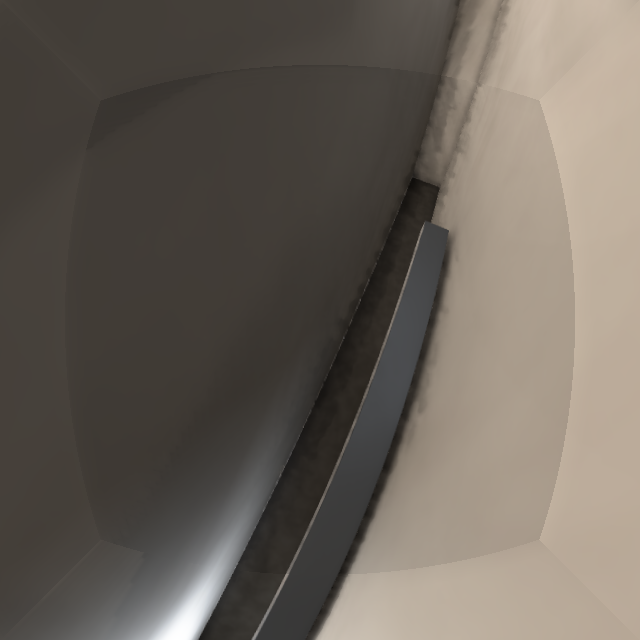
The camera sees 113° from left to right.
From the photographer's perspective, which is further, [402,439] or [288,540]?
[288,540]

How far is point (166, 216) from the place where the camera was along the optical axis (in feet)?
0.34

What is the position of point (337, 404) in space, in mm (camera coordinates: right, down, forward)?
(62, 300, 1127)

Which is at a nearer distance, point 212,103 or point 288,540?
point 212,103

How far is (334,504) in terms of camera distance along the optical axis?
451 millimetres

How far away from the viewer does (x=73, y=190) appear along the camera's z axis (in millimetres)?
62

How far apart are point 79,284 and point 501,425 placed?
10.04 inches

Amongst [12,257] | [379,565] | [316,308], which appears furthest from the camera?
[316,308]

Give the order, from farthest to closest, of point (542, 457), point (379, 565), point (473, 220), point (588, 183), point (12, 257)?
point (473, 220), point (379, 565), point (588, 183), point (542, 457), point (12, 257)

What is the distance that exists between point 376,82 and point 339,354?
1025mm

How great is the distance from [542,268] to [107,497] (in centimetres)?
33.1

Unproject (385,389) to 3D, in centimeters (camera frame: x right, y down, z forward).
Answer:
(11.6, 12.3, 55.8)

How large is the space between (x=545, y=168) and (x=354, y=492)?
51.1 cm

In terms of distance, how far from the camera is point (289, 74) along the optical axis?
5.23 inches

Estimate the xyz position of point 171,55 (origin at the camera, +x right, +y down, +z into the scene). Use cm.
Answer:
(-4.5, -8.0, 6.8)

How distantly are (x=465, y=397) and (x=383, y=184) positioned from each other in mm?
523

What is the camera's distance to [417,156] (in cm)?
172.9

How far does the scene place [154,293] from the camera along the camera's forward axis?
11.5 centimetres

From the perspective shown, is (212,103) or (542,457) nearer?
(212,103)

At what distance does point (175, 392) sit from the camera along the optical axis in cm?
15.9

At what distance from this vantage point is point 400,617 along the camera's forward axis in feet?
0.58

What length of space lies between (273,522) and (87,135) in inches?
43.09

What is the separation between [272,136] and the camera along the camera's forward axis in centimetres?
15.0
